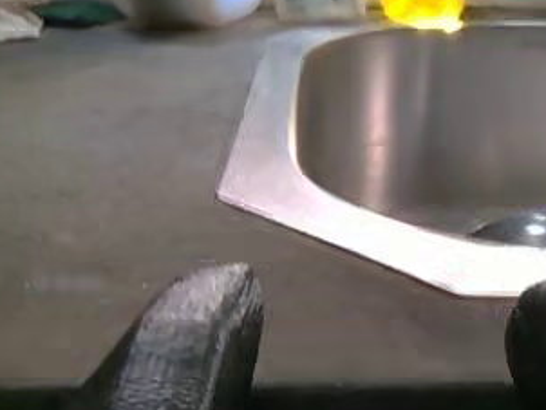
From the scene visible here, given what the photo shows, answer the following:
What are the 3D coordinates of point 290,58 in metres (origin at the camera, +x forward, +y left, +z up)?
(0.497, -0.012, 0.098)

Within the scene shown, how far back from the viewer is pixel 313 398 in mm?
160

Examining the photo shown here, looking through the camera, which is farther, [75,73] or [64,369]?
[75,73]

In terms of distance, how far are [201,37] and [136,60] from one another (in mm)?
83

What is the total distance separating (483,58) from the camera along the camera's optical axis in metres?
0.638

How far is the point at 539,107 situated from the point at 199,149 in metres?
0.425

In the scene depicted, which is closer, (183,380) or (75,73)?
(183,380)

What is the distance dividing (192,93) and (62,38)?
20.0 cm

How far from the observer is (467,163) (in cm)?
65.5

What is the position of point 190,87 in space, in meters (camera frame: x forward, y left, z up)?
(0.435, 0.047, 0.068)

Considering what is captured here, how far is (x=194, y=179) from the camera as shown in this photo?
11.48 inches

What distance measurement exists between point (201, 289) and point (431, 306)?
0.117m

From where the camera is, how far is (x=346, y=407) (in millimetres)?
160

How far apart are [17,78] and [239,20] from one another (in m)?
0.224

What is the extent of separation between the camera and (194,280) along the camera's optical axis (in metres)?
0.092

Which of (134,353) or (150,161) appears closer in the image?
(134,353)

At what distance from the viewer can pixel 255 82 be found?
44.0cm

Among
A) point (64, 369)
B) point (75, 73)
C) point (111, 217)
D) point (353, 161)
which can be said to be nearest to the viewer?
point (64, 369)

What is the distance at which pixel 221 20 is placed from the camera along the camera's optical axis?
600 mm

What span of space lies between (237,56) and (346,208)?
274mm

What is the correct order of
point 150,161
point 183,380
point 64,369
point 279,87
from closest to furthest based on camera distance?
point 183,380, point 64,369, point 150,161, point 279,87

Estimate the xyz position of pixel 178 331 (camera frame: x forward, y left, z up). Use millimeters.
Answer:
(78, 10, -13)

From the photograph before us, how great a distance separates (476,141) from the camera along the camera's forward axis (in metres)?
0.653
